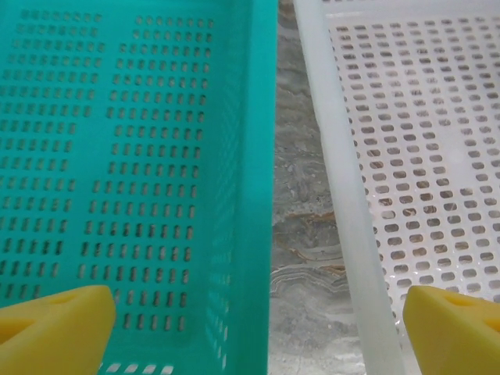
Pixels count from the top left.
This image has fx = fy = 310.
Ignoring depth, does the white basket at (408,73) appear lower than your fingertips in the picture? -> No.
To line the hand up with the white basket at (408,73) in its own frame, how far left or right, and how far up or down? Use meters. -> The sideways and vertical offset from the gripper's axis to the white basket at (408,73) is 0.125 meters right and 0.048 meters up.
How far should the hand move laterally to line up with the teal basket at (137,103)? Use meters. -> 0.095 meters left to line up with the teal basket at (137,103).
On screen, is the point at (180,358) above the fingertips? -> No.
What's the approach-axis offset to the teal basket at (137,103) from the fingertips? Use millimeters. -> Something like 176 millimeters.
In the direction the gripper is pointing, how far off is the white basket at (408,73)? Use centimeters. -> 20.2 centimeters in the pointing direction.
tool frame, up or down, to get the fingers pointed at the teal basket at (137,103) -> To aim directly at the teal basket at (137,103), the end effector must shift, in its own frame, up.
